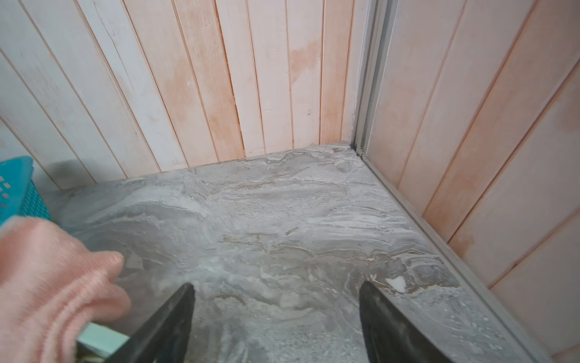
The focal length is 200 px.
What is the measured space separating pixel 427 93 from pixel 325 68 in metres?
0.191

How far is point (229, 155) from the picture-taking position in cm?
48.3

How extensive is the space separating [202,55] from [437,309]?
484 millimetres

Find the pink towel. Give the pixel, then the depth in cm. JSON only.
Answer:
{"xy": [47, 282], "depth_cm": 16.9}

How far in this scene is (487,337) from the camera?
0.200 metres

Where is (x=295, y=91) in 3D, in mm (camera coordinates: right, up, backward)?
(40, 173, -430)

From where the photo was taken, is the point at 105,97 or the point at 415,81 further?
the point at 105,97

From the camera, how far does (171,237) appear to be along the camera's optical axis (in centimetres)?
32.1

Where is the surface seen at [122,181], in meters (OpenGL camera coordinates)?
(-0.342, -0.006, -0.451)

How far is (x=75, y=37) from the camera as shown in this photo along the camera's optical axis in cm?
32.6

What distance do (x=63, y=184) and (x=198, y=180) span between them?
1.033 ft

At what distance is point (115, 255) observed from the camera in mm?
212

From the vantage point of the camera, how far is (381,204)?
32.0cm

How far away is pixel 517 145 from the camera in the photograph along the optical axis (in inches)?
8.61

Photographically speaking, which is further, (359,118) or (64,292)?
(359,118)

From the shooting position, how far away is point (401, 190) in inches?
15.60

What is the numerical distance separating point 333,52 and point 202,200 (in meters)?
0.369

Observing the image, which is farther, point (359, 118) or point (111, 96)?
point (359, 118)
